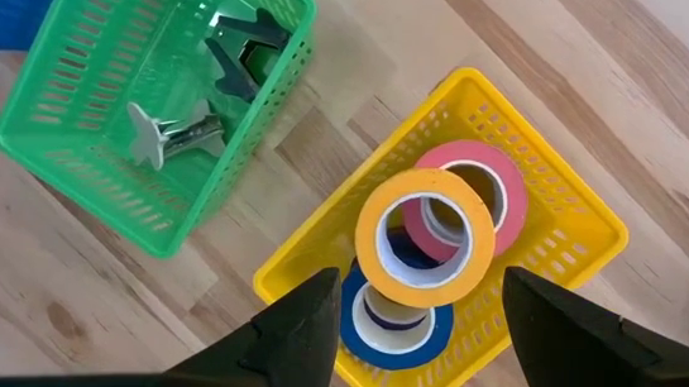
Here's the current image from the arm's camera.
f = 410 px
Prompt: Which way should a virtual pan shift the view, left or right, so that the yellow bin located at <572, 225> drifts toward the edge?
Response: Left

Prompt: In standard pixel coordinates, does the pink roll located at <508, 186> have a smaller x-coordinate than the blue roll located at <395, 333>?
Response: No

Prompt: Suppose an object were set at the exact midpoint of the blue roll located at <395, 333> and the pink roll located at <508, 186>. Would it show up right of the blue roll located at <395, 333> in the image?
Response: Yes

